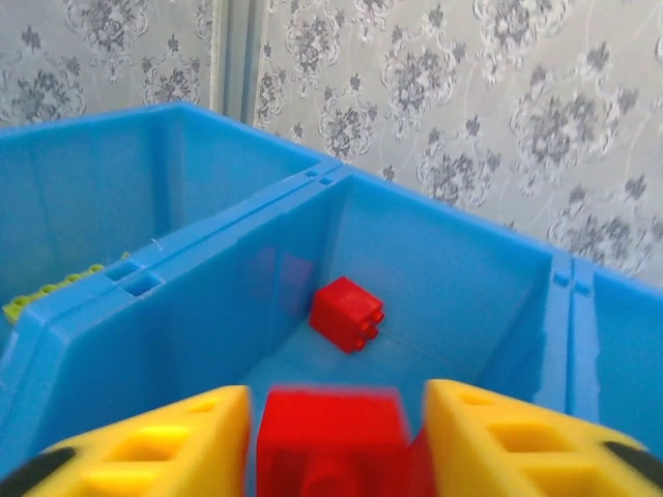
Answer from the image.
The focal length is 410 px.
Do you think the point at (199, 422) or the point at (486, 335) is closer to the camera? It looks like the point at (199, 422) is nearer.
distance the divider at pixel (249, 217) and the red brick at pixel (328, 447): 13.4 centimeters or so.
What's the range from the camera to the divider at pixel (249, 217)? The camera is 19.6 centimeters from the divider at pixel (249, 217).
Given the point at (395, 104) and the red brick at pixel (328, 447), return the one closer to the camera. That's the red brick at pixel (328, 447).
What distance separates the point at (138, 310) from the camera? I'd say 14.0 centimeters.
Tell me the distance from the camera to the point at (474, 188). Close to 32.7 centimeters.
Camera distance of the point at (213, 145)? 31.1 centimeters, roughly.
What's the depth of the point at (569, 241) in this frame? Depth: 29.5 centimeters.
